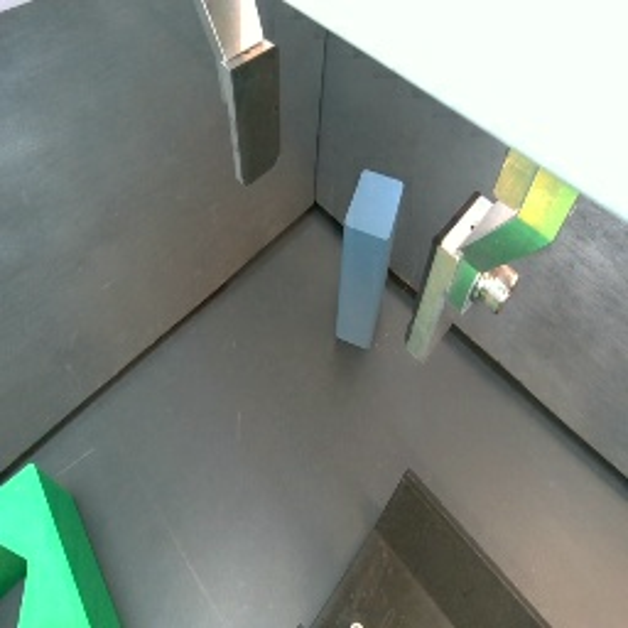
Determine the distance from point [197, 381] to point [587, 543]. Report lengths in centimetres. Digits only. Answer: 30
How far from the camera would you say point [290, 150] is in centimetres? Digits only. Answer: 39
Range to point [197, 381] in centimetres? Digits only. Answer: 32
